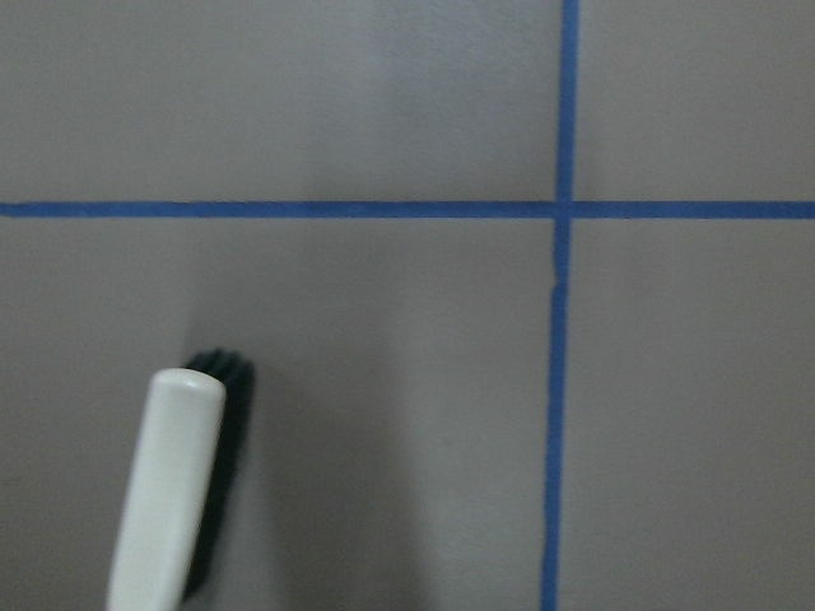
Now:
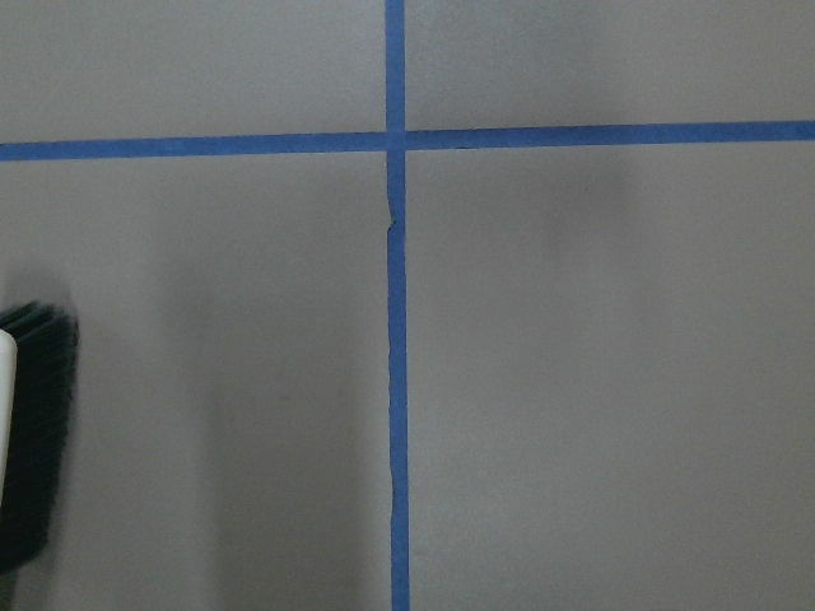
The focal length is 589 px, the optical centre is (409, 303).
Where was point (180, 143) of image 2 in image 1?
[361, 206]
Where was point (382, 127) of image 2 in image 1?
[551, 197]
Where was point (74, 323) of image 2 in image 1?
[253, 367]
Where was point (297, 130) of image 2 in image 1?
[471, 198]
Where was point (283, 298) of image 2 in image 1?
[451, 350]
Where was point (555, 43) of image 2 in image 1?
[712, 127]
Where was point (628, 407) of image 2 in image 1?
[773, 461]
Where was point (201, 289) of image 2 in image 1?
[375, 340]
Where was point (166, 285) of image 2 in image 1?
[342, 336]
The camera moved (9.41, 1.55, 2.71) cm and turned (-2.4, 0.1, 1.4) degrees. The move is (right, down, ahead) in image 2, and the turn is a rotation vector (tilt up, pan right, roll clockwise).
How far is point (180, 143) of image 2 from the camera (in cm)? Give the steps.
Match in image 1: (361, 206)
Lens distortion: small
Without the rotation = (361, 206) rotated by (2.4, -0.1, -1.4) degrees = (357, 182)
Shift in x = 357 − 180 = 177 px
Pixels from centre = 357 − 409 = -52 px
Depth = (focal length × move right − pixels from centre × move ahead) / shift = (589 × 9.41 − (-52) × 2.71) / 177 = (5542.49 − (-140.92)) / 177 = 5683.41 / 177 = 32.1 cm
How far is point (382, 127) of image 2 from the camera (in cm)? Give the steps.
Match in image 1: (551, 197)
Lens distortion: small
Without the rotation = (551, 197) rotated by (2.4, -0.1, -1.4) degrees = (548, 168)
Shift in x = 548 − 382 = 166 px
Pixels from centre = 548 − 409 = 139 px
Depth = (focal length × move right − pixels from centre × move ahead) / shift = (589 × 9.41 − 139 × 2.71) / 166 = (5542.49 − 376.69) / 166 = 5165.8 / 166 = 31.1 cm
